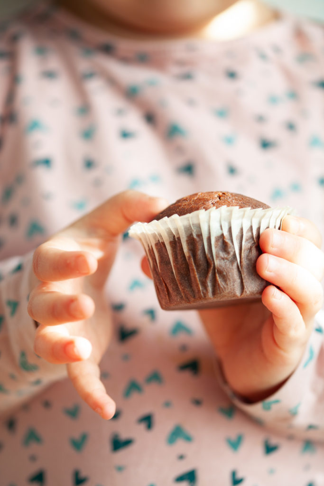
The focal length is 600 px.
Euclidean distance the white paper liner at (217, 248) to the muffin top at (209, 202): 2.0 centimeters.
range delta the surface at (139, 345) minus the surface at (283, 215): 9.3 centimeters.
far object the surface at (209, 417) vs the muffin top: The surface at (209, 417).
the white paper liner at (217, 248) depth (from camera): 24.7 centimeters.
